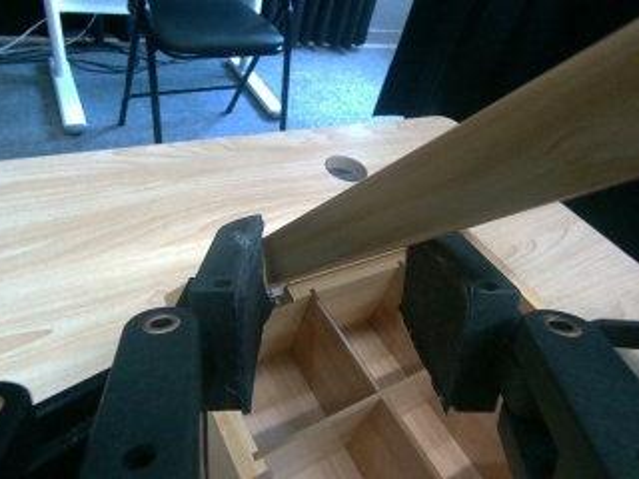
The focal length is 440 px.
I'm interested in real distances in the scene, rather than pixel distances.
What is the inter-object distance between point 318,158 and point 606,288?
0.33 m

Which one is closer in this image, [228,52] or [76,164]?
[76,164]

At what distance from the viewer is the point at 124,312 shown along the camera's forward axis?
11.62 inches

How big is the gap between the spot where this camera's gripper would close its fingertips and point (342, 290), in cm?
15.8

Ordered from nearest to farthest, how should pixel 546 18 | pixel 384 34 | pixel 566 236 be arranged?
pixel 566 236 < pixel 546 18 < pixel 384 34

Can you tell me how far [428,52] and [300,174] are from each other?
3.590ft

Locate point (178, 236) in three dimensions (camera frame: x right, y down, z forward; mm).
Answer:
(-118, -3, 358)

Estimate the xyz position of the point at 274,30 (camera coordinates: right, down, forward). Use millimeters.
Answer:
(-128, -588, 1213)

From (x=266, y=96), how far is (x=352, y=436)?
5.363ft

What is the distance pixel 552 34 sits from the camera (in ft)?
4.14

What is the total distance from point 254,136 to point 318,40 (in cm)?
202.2

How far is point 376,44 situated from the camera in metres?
2.56

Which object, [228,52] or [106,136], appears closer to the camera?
[228,52]

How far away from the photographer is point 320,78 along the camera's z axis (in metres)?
2.06

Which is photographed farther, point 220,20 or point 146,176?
point 220,20

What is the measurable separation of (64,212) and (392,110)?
1337 millimetres

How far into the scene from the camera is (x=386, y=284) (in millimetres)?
300

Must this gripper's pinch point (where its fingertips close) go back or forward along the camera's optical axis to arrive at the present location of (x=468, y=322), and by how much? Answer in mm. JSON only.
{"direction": "back", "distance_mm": 39}

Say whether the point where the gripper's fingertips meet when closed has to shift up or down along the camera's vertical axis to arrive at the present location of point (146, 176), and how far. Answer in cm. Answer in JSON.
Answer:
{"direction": "up", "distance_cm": 6.7}

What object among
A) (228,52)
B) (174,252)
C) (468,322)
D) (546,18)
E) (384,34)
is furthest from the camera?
(384,34)

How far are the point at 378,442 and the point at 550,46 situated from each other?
4.560ft

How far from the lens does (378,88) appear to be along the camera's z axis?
6.946ft

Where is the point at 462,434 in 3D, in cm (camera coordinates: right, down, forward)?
(9.0, 12.3, 27.7)

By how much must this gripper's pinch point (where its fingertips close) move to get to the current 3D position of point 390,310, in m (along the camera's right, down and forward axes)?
(0.046, 0.042, 0.196)

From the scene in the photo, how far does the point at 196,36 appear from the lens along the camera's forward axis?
1070 millimetres

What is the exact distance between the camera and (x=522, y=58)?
133.1 centimetres

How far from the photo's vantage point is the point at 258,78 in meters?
1.81
